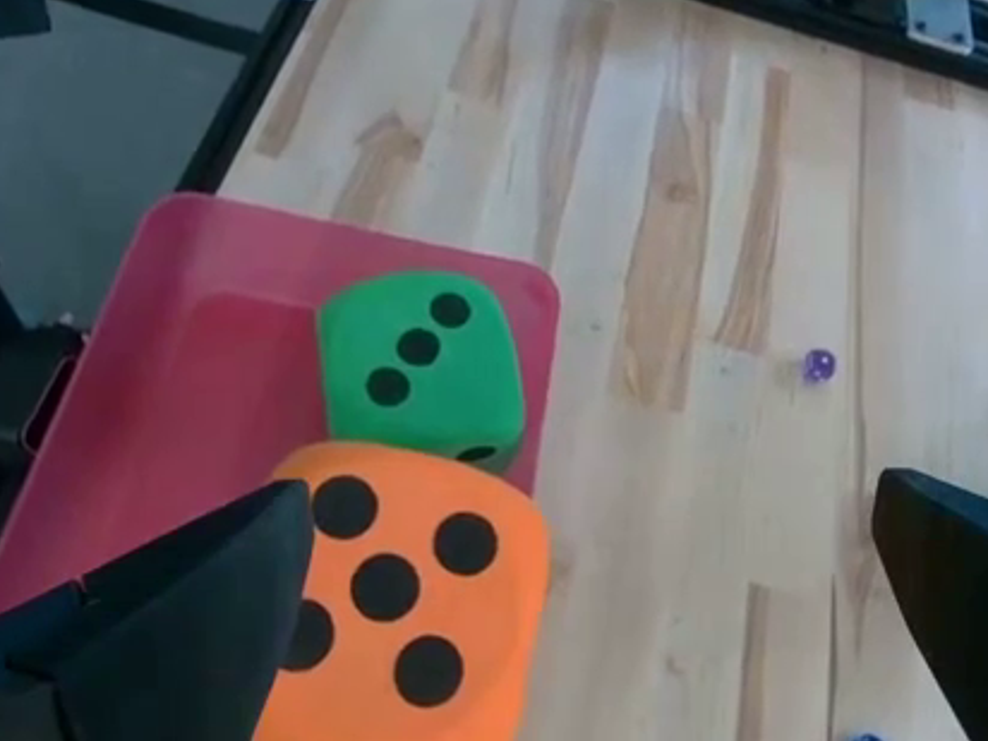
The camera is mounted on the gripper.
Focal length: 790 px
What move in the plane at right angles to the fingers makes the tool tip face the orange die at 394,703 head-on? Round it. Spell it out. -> four centimetres left, eight centimetres down
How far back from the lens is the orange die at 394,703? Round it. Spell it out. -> nineteen centimetres
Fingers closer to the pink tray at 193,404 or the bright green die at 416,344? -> the bright green die
